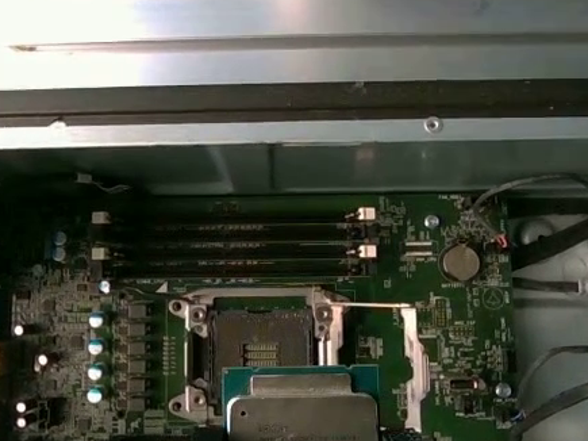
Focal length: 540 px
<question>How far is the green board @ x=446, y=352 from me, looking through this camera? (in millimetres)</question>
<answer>Roughly 304 mm from the viewpoint.</answer>
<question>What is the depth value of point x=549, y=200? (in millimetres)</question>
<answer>Roughly 329 mm from the viewpoint.</answer>
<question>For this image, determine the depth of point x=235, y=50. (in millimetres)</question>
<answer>The depth is 335 mm.</answer>
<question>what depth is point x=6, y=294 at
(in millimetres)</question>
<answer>301 mm.</answer>
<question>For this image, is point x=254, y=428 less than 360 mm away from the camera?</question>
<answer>yes</answer>
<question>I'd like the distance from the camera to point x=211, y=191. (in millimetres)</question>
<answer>Somewhere near 300 mm.</answer>
